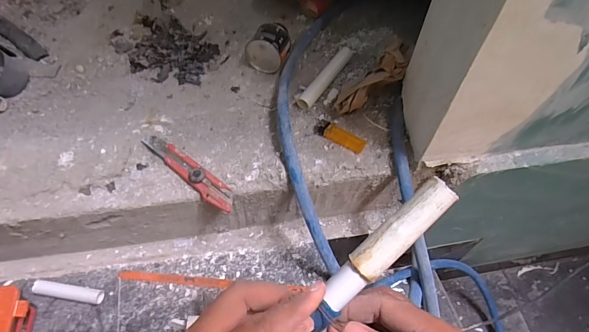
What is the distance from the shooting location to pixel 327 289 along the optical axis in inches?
9.53

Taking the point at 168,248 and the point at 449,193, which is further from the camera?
the point at 168,248

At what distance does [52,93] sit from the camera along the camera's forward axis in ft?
1.937

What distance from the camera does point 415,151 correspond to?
53.6cm

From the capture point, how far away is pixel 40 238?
1.721 feet

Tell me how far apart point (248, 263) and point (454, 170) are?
0.356 m

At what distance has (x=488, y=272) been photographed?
1.012 m

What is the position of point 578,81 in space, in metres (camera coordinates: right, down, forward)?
(0.353, -0.105, 0.436)

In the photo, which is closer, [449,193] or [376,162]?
[449,193]

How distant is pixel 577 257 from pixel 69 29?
1.401 metres

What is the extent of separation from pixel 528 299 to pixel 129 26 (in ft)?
3.873

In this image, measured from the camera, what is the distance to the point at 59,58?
2.095 ft

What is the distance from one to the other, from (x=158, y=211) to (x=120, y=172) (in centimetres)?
7.7

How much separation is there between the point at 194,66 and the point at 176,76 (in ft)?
0.122

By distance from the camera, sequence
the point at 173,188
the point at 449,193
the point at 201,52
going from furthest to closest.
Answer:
the point at 201,52, the point at 173,188, the point at 449,193

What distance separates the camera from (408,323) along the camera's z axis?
0.230m

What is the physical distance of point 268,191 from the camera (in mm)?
528

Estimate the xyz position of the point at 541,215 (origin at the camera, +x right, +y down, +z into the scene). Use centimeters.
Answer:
(50.9, 10.1, 73.0)

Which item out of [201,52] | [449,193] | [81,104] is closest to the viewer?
[449,193]

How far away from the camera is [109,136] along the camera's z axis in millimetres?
528

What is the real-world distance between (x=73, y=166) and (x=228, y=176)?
0.213 m

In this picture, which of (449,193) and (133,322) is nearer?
(449,193)

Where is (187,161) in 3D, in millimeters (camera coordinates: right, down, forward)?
(-155, -6, 522)
